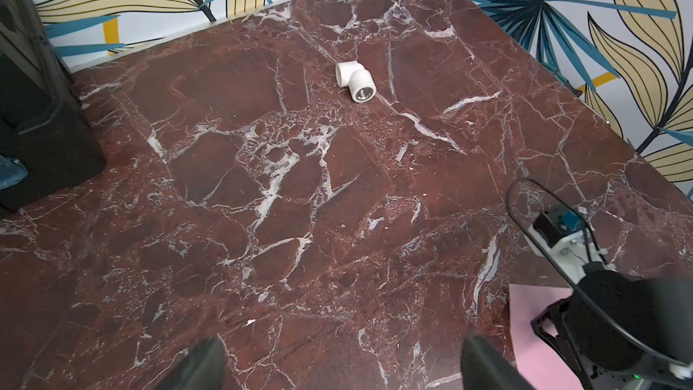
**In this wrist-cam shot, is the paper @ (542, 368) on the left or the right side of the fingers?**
right

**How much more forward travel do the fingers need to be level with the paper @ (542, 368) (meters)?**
0.159

